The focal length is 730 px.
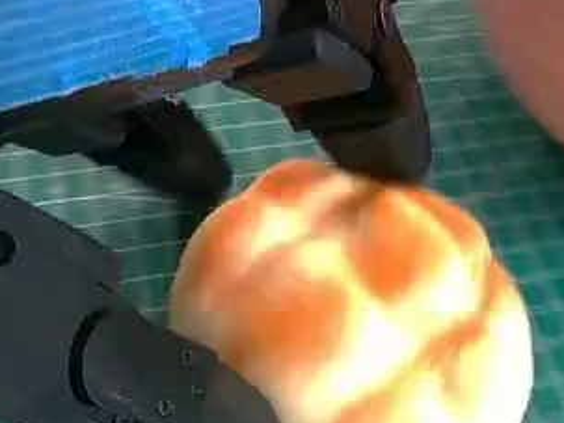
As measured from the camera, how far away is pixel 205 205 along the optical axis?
211mm

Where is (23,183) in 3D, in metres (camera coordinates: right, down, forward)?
(-0.075, -0.008, 0.211)

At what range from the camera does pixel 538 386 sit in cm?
18.7

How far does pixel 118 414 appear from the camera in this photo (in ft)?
0.308

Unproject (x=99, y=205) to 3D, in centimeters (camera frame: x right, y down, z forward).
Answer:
(-5.2, -0.1, 21.0)

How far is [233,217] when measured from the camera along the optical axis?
157 mm

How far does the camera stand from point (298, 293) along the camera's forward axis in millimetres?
143

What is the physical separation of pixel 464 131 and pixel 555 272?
5.6 centimetres

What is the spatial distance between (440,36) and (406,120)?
12.8 centimetres

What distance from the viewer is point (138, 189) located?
0.705 ft

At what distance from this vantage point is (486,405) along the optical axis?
136mm

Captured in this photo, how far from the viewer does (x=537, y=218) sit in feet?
0.720

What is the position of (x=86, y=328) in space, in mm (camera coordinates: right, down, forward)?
(-25, 15, 92)

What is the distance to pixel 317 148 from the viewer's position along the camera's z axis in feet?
0.758
